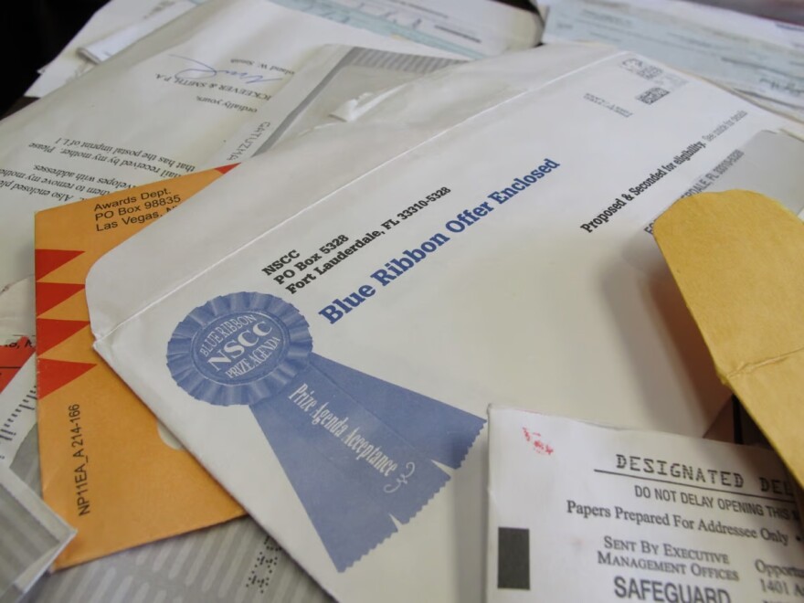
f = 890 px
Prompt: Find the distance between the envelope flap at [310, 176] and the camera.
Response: About 304 millimetres.

